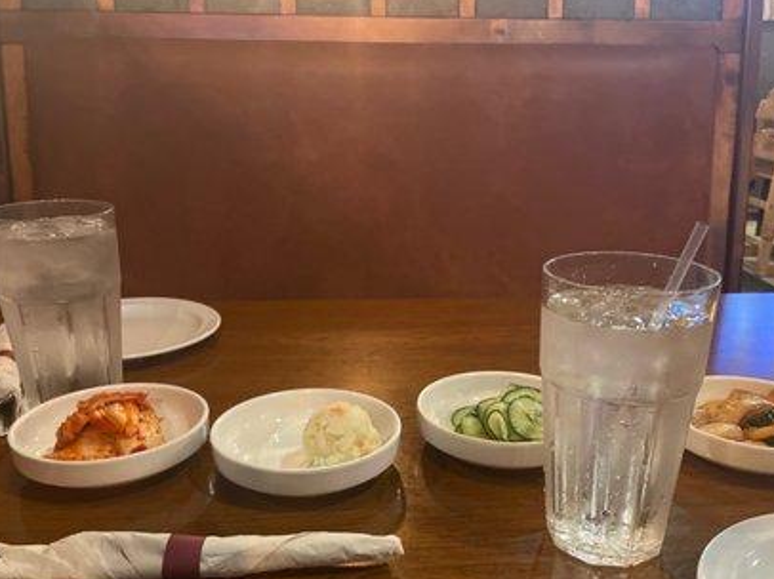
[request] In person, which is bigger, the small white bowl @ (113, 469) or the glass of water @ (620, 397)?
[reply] glass of water
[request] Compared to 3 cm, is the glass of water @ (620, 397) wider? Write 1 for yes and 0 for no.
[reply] 1
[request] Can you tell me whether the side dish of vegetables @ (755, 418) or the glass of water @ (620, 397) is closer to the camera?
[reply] glass of water
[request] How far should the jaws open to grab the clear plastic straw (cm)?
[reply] 0.7
